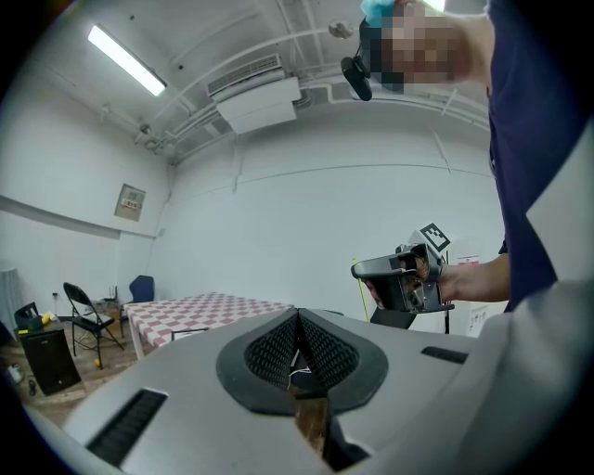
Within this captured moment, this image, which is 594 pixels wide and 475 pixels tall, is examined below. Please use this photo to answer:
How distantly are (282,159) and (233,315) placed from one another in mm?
1708

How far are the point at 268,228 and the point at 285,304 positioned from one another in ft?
2.573

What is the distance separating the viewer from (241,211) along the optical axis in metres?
1.594

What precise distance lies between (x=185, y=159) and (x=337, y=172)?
301.0cm

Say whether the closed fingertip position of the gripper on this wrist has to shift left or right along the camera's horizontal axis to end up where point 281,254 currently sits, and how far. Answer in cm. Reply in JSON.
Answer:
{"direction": "left", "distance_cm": 15.5}

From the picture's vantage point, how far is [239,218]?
1.587m

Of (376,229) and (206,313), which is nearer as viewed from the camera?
(206,313)

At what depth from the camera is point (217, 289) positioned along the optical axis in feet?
5.029

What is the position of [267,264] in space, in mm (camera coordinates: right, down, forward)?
(-294, 277, 1395)

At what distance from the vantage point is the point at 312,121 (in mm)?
1566

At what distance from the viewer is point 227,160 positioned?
1853mm

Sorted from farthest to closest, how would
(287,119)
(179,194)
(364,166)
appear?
1. (179,194)
2. (287,119)
3. (364,166)

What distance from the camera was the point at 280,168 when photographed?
1543mm

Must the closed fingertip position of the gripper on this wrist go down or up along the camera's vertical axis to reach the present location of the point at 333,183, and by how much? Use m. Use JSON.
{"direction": "up", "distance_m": 0.609}

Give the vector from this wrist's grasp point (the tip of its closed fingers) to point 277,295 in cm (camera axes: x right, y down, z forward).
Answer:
(-20.1, 52.1, 121.2)

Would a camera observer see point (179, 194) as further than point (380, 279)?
Yes

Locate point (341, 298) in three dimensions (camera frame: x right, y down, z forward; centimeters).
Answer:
(39.8, 54.1, 116.1)

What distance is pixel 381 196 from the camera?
47.02 inches

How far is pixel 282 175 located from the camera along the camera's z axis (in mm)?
1517

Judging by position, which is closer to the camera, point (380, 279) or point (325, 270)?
point (380, 279)

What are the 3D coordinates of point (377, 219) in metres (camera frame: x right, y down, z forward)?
(0.744, -0.171, 1.179)

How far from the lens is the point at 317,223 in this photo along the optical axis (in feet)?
4.333

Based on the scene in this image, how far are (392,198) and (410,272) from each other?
1295 millimetres

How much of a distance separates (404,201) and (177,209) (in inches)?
131.14

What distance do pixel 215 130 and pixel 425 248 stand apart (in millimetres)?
2925

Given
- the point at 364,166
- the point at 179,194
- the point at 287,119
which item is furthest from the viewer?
the point at 179,194

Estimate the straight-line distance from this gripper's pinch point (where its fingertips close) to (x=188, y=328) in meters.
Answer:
0.897
